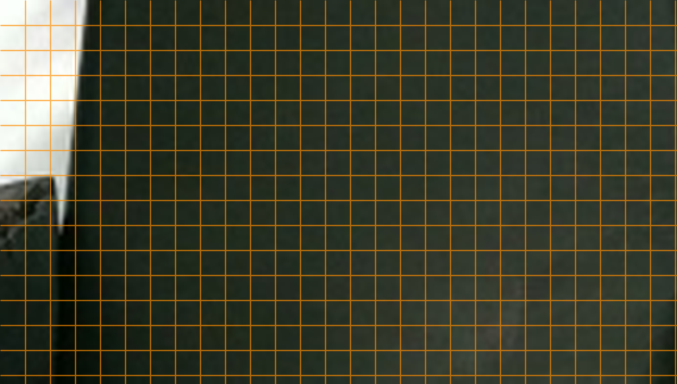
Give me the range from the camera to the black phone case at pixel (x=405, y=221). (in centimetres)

9.8 cm

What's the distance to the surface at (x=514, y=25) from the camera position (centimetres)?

10.8 cm

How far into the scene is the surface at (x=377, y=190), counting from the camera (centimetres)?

10.0 cm

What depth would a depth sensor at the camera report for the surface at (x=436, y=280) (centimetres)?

9.5 cm

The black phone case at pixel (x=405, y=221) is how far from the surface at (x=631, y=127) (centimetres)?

2.9 cm

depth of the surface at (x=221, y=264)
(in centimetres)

9.8 cm

